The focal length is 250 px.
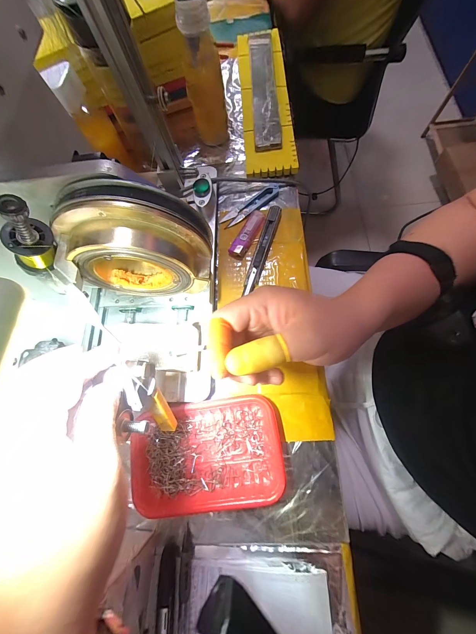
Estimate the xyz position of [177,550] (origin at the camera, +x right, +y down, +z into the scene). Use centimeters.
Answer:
(-6.5, 24.9, 27.4)

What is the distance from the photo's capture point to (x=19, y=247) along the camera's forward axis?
0.155 m

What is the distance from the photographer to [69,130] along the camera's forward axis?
30.7 cm

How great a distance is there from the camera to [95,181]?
15.3cm

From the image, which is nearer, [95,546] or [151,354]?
[95,546]

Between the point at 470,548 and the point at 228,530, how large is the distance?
369 mm

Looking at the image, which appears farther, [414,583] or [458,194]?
[458,194]

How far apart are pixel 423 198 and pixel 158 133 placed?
1.430 m

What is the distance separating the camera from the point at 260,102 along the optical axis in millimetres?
415

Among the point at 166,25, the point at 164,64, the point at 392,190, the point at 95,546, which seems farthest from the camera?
the point at 392,190

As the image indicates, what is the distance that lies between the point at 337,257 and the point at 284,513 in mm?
438

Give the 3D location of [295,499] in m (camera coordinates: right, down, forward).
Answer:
(0.061, 0.194, 0.274)

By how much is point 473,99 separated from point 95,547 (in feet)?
6.362

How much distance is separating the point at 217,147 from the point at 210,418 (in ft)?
1.451

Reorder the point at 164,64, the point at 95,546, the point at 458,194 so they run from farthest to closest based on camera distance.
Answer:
1. the point at 458,194
2. the point at 164,64
3. the point at 95,546

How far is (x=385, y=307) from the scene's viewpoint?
0.682 feet

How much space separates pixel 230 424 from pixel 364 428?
0.225 metres

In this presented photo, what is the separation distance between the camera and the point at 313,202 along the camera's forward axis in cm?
114.2

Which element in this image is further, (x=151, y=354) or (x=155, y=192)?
(x=151, y=354)

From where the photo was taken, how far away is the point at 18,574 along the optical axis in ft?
0.335

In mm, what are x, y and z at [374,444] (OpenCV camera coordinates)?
(201, 187, 377)

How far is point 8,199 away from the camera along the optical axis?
130mm

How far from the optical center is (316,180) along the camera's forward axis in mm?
1400
